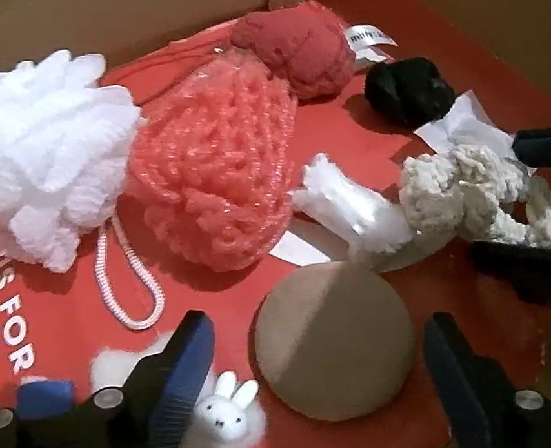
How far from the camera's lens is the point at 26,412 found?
11.0cm

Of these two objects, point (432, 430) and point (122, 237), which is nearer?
point (432, 430)

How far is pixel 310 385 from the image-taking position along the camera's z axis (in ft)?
0.389

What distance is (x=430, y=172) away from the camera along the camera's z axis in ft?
0.448

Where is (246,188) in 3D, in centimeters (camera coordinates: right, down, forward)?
(-0.9, -1.0, 11.6)

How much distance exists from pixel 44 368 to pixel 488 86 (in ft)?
0.817

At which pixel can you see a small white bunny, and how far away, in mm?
[223, 425], 102 mm

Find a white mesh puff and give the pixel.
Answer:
[30, 154]

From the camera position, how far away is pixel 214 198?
0.116 metres

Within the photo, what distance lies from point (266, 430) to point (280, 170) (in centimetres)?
8.5

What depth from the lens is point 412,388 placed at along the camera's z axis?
12.1 centimetres

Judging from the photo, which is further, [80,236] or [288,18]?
[288,18]

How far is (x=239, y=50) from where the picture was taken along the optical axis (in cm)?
14.7

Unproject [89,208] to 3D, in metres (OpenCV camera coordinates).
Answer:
(-0.067, -0.005, 0.132)

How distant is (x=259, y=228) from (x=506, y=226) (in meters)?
0.093

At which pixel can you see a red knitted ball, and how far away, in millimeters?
(300, 51), 182 millimeters

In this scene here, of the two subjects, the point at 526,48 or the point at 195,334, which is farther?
the point at 526,48

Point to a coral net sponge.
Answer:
(217,180)

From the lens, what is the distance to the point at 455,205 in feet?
0.425

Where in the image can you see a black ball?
(407, 99)

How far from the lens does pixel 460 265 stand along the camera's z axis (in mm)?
144

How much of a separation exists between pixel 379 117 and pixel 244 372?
137mm
